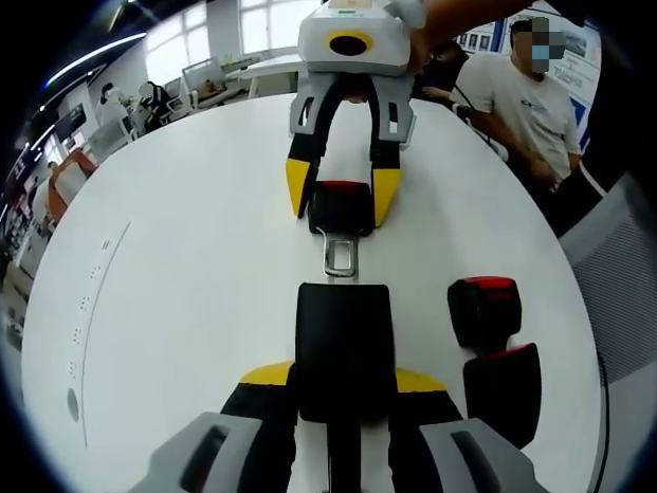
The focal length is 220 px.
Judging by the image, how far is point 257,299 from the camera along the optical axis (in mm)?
145

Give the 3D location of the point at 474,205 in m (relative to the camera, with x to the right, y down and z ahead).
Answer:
(0.160, -0.049, 0.209)

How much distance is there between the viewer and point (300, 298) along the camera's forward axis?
0.377 feet

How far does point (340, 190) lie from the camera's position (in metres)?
0.181

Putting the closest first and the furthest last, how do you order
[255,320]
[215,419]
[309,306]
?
[215,419], [309,306], [255,320]

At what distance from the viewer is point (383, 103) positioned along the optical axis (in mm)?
149

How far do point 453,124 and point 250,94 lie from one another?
171.0 centimetres

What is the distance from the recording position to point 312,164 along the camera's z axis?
178 millimetres

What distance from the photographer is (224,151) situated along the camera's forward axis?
0.925ft

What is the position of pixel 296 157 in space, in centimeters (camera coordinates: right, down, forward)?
(-2.7, -7.5, 17.6)

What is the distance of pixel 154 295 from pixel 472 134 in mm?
563

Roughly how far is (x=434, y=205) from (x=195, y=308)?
23.0cm

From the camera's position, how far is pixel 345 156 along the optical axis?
10.16 inches

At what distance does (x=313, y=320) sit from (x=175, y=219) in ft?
0.634

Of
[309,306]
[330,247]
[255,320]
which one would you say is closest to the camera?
[309,306]

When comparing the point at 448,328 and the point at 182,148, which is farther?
the point at 182,148

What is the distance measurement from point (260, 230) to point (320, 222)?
0.171 ft

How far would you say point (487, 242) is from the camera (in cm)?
17.7

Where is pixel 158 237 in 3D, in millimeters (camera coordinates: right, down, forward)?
(-176, -14, 184)

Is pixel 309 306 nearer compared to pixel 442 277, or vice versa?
pixel 309 306

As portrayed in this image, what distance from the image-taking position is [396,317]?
13.7 cm

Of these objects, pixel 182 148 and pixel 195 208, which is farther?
pixel 182 148

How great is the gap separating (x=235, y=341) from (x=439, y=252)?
167 millimetres
